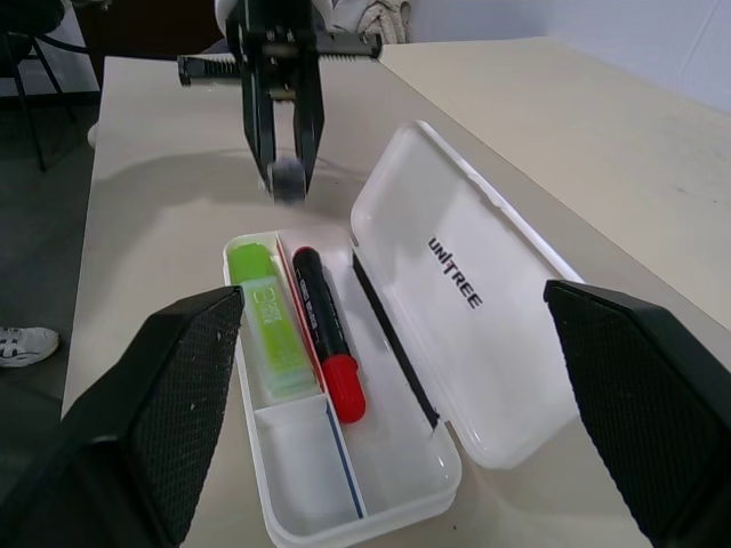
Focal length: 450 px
- the lid at pixel 458,268 distance from the green marker at pixel 286,370 (inches): 4
- the lid at pixel 458,268 camera range (inches): 9
